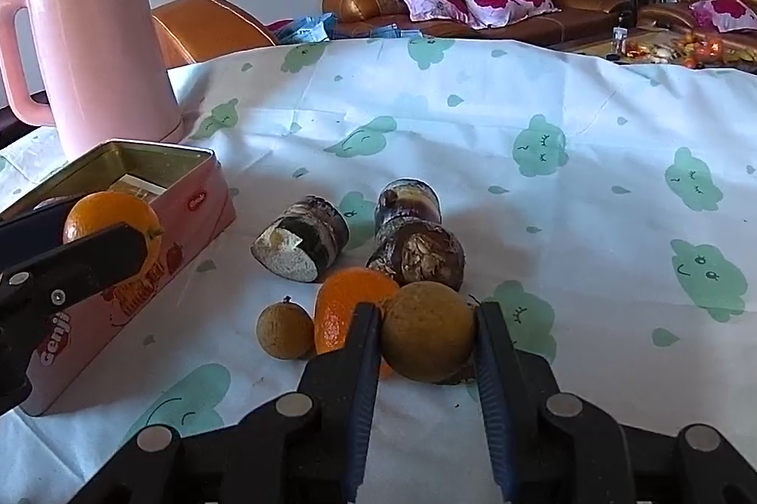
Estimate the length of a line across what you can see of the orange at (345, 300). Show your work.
Physical size ≈ 3.5 cm
Endpoints: (314, 332), (375, 271)
Size in the image = √((375 - 314)² + (332 - 271)²) = 86 px
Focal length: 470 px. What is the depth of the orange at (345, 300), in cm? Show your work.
Distance from the camera = focal length × physical size / size in the image = 470 × 3.5 / 86 = 19.1 cm
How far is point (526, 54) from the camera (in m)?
0.38
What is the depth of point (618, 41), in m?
1.72
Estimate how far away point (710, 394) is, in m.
0.16
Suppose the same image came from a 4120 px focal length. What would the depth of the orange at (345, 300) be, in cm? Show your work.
Distance from the camera = focal length × physical size / size in the image = 4120 × 3.5 / 86 = 167.7 cm
